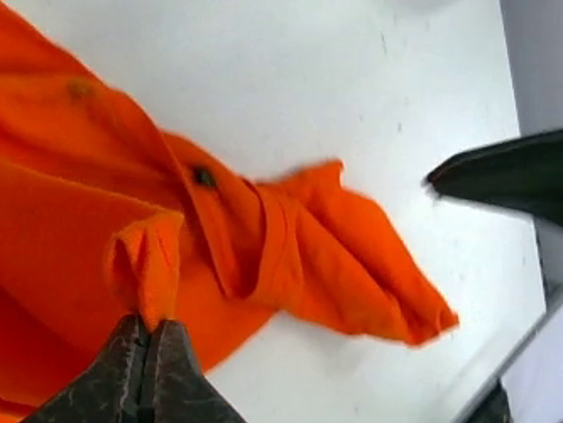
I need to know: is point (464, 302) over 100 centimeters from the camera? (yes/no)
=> No
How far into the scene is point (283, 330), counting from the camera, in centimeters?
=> Roughly 48.4 centimeters
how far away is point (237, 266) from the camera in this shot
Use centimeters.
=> Roughly 41.8 centimeters
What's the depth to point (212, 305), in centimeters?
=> Roughly 41.3 centimeters
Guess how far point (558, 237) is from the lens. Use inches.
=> Roughly 32.4 inches
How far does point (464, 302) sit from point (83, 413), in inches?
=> Roughly 24.4 inches
